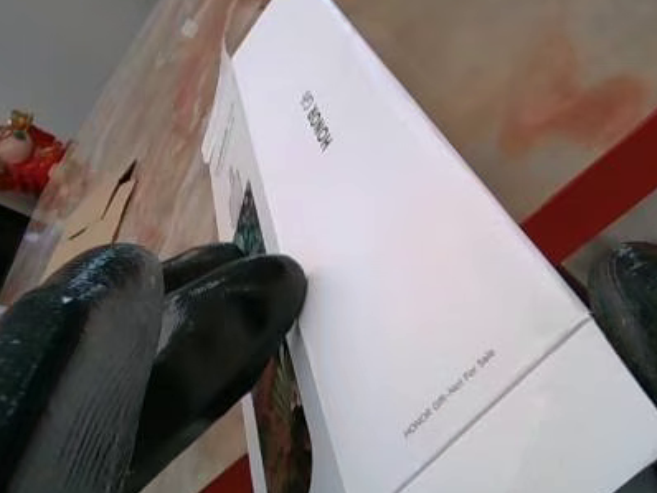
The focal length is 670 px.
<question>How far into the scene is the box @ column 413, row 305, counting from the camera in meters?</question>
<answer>0.124 metres</answer>
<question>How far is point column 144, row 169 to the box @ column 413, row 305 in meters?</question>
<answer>0.435 metres</answer>
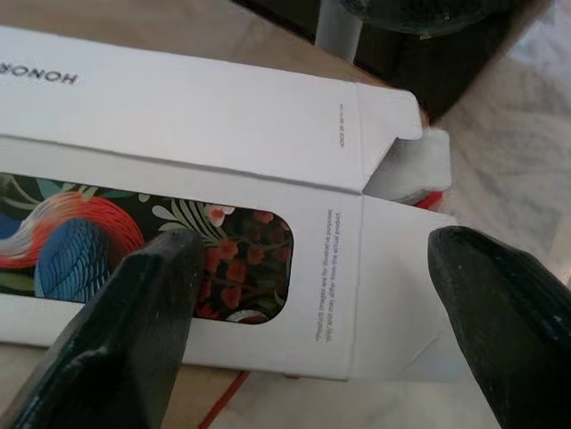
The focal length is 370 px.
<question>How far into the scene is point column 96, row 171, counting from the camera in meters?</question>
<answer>0.109 metres</answer>
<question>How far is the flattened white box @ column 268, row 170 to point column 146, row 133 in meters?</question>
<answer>0.041 metres</answer>
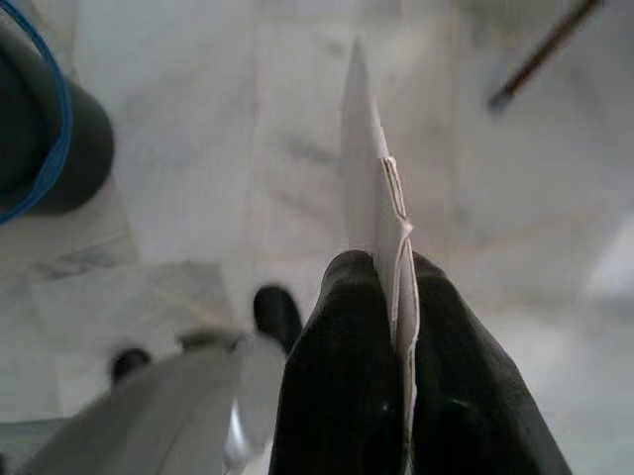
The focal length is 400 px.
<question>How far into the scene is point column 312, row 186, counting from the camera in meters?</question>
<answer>0.624 metres</answer>
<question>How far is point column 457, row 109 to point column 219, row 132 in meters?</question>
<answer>0.376 metres</answer>
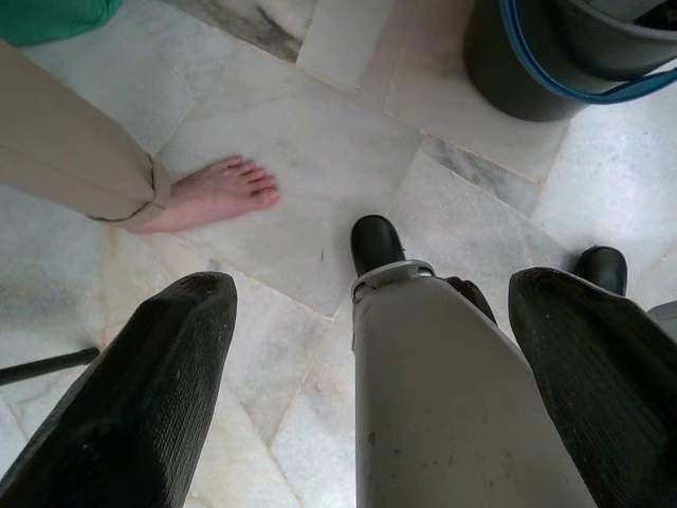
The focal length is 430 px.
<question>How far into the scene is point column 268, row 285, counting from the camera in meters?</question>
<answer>0.653 metres</answer>
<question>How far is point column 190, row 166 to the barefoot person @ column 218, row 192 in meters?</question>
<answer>0.082 metres</answer>
